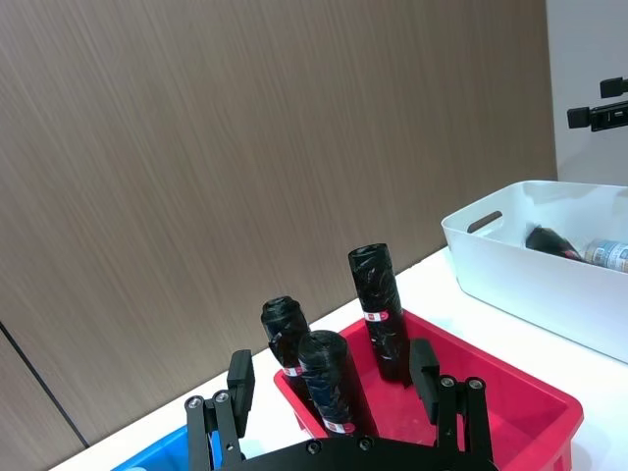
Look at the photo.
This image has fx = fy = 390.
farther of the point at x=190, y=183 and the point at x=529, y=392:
The point at x=190, y=183.
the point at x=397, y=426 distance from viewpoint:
40.4 cm.
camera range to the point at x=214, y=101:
51.1 cm.
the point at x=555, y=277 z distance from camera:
40.9 cm.
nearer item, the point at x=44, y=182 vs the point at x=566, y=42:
The point at x=44, y=182.
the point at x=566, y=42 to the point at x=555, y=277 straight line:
57.5 cm.
